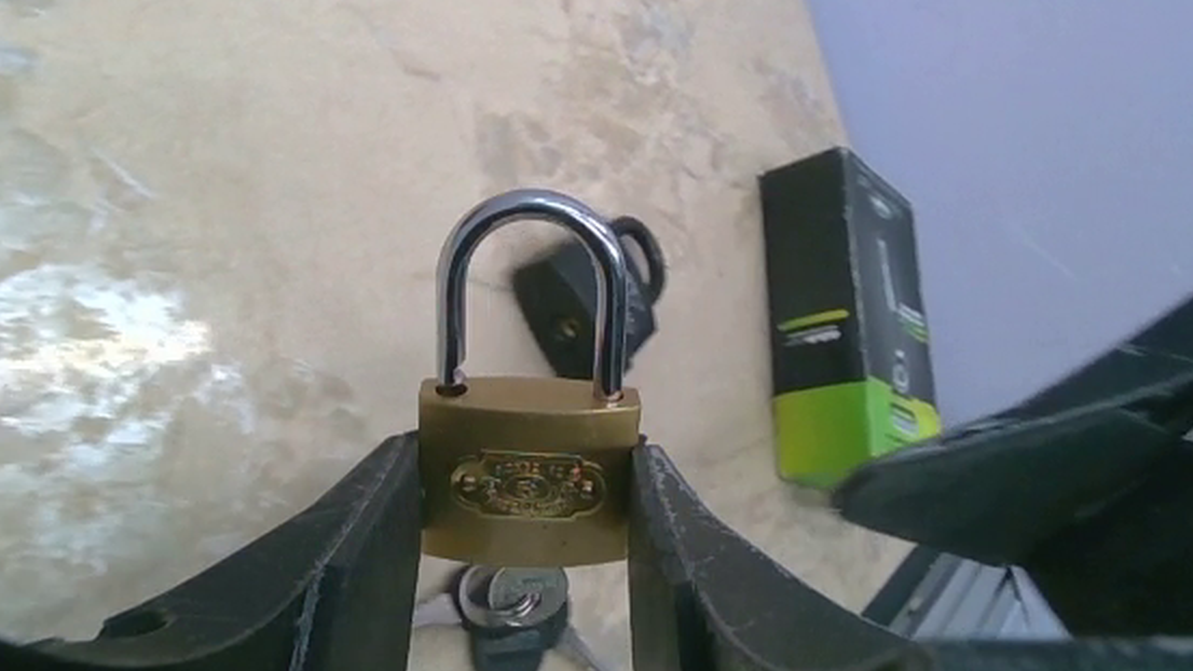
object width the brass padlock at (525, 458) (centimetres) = 3.2
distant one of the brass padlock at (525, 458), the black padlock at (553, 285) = black padlock
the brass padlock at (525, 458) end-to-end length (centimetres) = 6.4
